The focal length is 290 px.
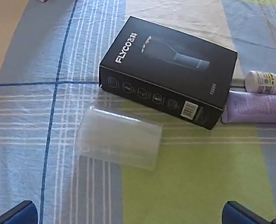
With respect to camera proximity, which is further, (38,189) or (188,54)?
(188,54)

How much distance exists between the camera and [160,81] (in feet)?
0.885

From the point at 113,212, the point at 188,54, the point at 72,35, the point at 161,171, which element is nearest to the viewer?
the point at 113,212

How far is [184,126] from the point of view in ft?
0.966

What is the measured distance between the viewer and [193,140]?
0.286m

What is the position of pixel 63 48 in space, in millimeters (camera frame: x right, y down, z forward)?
(-90, -79, 344)

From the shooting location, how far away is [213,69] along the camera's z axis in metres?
0.280

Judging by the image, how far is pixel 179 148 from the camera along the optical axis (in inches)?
11.05

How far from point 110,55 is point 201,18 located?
0.573 feet

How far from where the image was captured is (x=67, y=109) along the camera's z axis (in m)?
0.298

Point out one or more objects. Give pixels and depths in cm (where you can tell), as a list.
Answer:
- clear plastic cup (118, 137)
- black FLYCO box (168, 72): 27.5 cm
- purple tube (269, 108): 29.3 cm
- checked cloth (175, 193): 25.4 cm

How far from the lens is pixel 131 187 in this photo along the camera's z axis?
0.839 feet

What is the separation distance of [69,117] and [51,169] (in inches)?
2.29

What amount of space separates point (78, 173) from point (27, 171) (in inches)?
1.94

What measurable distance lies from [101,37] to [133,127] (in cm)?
15.2

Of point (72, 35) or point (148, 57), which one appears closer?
point (148, 57)

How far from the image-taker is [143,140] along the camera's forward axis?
0.252 metres

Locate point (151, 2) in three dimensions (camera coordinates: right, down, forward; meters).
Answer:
(0.020, -0.158, 0.401)
